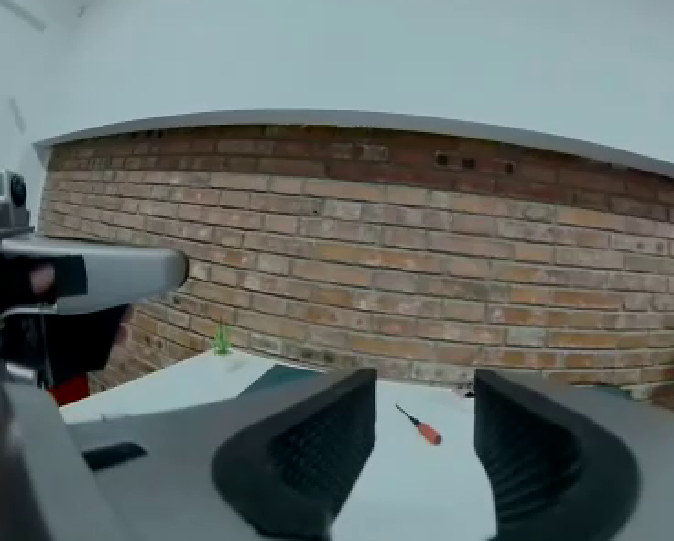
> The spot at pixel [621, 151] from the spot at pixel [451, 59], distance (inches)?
About 19.5in, straight-line.
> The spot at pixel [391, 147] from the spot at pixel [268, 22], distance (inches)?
About 21.7in, straight-line.
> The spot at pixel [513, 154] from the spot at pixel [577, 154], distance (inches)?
About 8.0in, straight-line.
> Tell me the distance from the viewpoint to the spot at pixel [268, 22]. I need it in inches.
About 26.2in.
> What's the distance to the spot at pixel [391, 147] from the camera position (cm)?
The camera is 70.5cm from the spot at pixel [391, 147].
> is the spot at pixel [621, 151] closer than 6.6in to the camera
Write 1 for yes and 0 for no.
0
